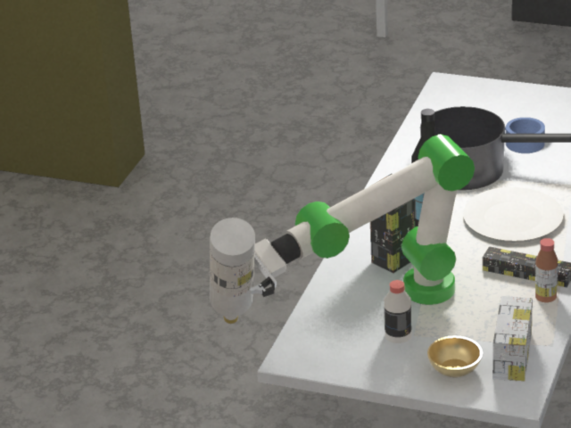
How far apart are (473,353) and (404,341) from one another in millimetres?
157

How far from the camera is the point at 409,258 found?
3.815 m

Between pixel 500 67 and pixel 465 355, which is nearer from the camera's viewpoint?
pixel 465 355

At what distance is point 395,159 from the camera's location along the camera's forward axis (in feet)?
14.262

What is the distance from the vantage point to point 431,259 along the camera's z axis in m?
3.770

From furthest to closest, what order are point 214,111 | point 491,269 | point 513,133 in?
point 214,111 > point 513,133 > point 491,269

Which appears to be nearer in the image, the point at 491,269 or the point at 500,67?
the point at 491,269

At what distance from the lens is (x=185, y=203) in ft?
18.230

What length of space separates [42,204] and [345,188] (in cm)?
94.4

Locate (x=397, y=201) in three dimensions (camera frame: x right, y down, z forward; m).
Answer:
(0.230, -0.025, 3.699)

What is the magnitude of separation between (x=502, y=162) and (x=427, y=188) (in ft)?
1.927

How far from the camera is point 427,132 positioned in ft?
12.902

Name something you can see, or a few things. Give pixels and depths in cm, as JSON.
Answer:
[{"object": "box", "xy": [512, 339], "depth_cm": 355.9}, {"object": "bowl", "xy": [454, 356], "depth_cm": 366.0}]

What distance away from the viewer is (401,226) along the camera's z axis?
3893 millimetres

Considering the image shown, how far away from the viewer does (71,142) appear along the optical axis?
5.621 metres

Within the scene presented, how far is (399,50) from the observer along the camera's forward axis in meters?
6.342

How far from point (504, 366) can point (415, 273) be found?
0.348 m

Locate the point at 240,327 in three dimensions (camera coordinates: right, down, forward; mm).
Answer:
(-125, 315, 4992)
